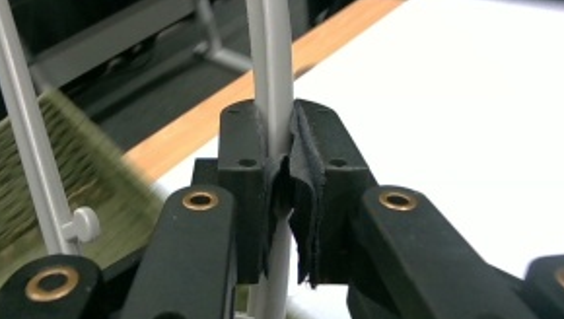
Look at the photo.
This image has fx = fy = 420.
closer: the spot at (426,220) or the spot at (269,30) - the spot at (426,220)
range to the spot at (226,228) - 68 mm
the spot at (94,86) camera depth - 2036 mm
